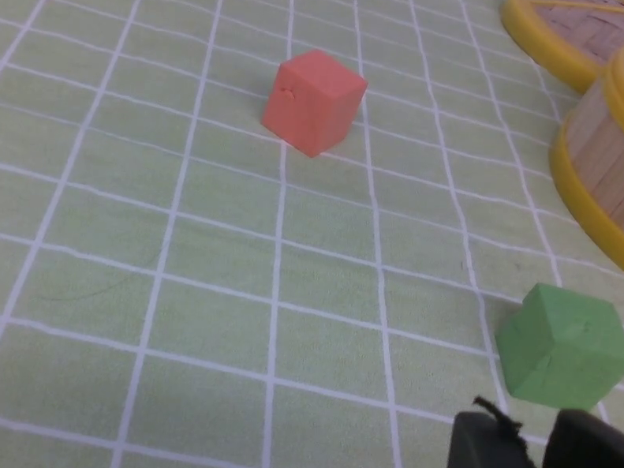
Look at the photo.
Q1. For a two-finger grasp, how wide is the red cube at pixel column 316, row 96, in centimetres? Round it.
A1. 5 cm

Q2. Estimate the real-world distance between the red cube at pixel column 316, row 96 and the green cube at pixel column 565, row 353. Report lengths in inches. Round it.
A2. 7 in

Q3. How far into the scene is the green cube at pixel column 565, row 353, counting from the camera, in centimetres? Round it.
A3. 27 cm

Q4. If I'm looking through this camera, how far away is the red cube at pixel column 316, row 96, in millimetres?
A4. 352 mm

